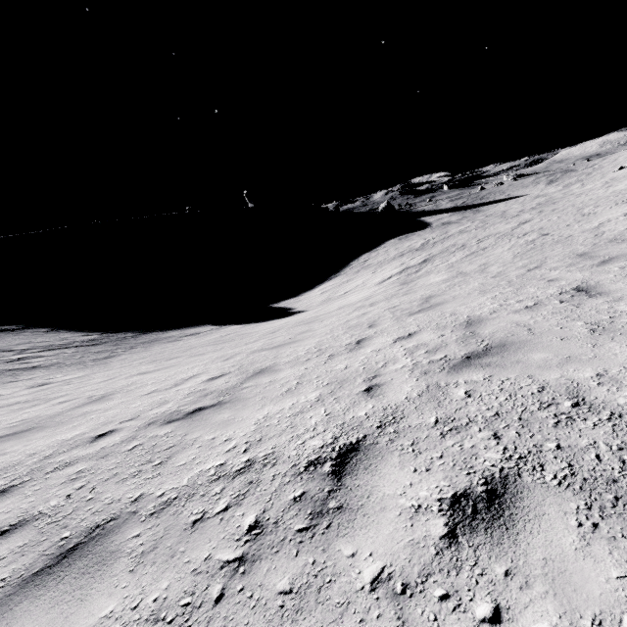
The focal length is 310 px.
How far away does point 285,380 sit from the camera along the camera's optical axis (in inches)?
214

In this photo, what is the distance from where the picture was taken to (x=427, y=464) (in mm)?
2357

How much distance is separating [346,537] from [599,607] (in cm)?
118

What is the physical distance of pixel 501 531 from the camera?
1722mm

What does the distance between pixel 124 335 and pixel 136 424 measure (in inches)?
861

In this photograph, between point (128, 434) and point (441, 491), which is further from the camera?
point (128, 434)

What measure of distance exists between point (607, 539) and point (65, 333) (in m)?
32.1

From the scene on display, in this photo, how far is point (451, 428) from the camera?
271 centimetres

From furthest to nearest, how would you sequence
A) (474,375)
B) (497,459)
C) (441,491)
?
(474,375)
(497,459)
(441,491)

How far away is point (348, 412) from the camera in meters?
3.45

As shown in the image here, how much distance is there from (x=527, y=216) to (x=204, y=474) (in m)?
29.5

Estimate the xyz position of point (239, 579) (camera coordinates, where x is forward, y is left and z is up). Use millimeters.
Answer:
(1830, 432, -1553)

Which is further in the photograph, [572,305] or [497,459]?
[572,305]

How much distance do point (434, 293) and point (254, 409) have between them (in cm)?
776

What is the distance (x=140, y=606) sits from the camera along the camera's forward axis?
182 cm

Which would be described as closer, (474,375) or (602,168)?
(474,375)

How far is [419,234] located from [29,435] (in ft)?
140

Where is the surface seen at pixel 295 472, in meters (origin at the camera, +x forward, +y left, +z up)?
(2.66, 0.15, -1.35)

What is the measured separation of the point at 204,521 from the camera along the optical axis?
2359 mm

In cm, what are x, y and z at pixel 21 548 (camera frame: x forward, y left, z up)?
(258, 241, -193)

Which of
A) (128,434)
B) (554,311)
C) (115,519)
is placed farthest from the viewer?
(554,311)

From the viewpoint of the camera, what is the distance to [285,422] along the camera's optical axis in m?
3.69

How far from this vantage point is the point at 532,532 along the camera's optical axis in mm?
1675
